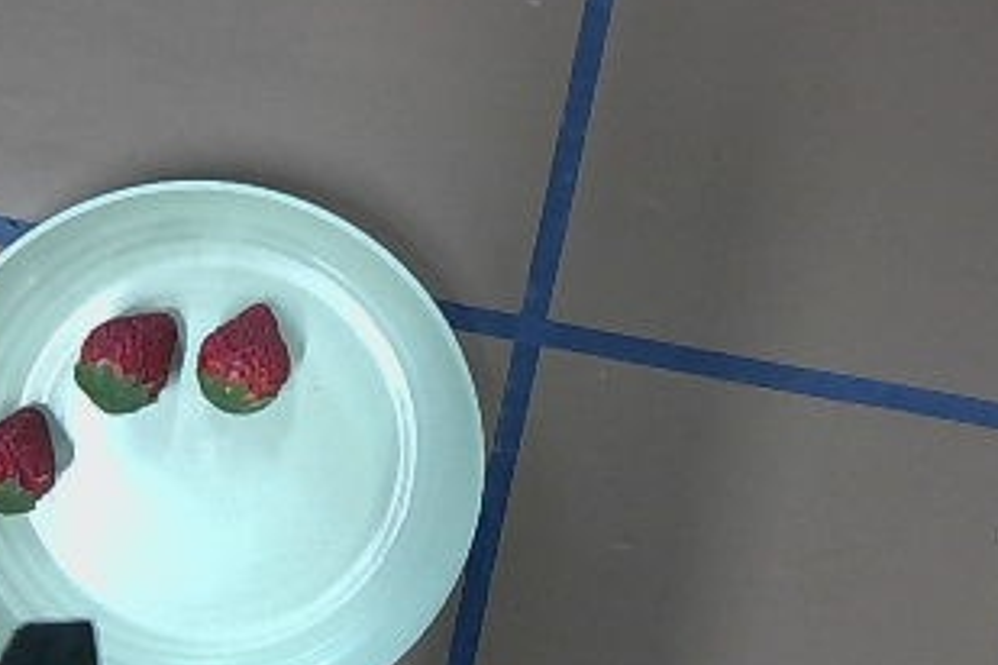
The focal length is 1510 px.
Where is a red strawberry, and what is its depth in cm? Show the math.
Pixel: (240, 369)
Edges: (223, 323), (263, 404)
Span in the image = sqrt((263 - 223)^2 + (404 - 323)^2) = 90 px
Actual span ≈ 3.1 cm
Depth = focal length * actual span / span in the image = 1510 * 3.1 / 90 = 52.0 cm
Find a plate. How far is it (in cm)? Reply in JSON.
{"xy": [256, 563], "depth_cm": 54.8}
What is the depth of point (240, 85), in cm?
53.4
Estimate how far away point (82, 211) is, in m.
0.510
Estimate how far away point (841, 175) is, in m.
0.548
